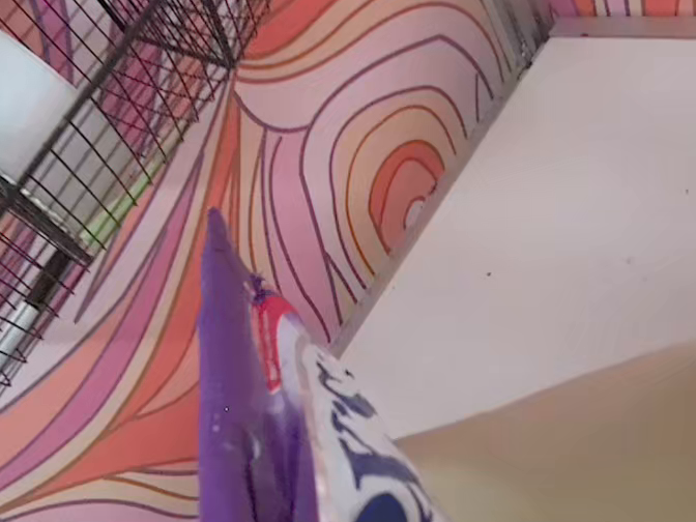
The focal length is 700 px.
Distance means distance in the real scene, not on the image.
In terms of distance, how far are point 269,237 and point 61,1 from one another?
0.231m

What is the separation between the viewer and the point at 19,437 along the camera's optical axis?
1.554 ft

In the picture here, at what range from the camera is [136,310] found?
51.5 cm

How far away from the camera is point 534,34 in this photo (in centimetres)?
70.1

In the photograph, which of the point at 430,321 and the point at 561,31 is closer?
the point at 430,321

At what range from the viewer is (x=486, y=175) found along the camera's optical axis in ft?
1.991

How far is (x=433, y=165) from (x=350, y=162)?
106 mm

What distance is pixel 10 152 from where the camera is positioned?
0.284 meters

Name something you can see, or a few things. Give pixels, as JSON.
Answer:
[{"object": "paper bag", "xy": [619, 467]}]

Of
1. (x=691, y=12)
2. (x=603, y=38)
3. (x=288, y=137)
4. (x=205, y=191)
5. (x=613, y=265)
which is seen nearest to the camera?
(x=613, y=265)

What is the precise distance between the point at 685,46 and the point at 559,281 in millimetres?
207

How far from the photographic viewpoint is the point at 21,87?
29.1 cm

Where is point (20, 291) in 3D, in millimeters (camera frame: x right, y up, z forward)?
(-180, -16, 365)

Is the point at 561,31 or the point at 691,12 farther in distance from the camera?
the point at 561,31

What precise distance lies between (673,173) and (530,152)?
115 mm

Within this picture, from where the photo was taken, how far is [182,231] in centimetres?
52.8

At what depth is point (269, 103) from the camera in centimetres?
55.4

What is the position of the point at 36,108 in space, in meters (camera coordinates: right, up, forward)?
(-0.132, 0.059, 0.291)
